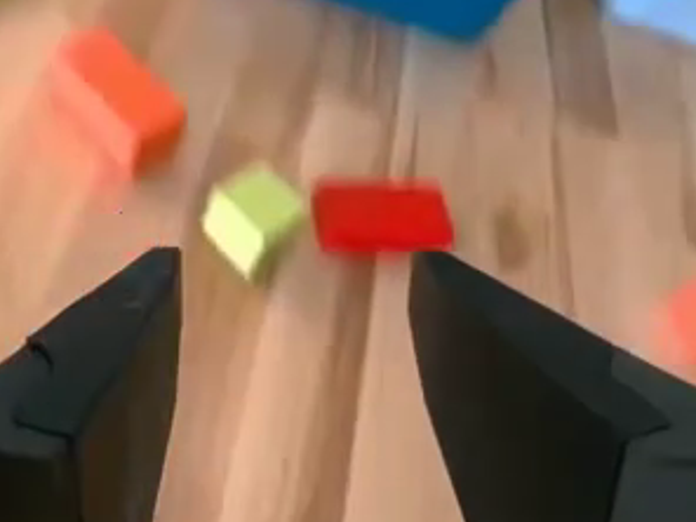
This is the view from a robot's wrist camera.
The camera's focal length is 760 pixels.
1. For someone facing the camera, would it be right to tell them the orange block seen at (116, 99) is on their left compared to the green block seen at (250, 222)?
No.
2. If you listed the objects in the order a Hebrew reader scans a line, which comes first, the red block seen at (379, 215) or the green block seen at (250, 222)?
The red block.
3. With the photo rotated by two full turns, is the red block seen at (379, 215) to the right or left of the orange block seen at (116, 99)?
Right.
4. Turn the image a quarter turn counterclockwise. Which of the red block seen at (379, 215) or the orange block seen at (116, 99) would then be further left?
The orange block.
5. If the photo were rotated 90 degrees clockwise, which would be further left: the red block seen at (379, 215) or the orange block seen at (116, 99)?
The red block.
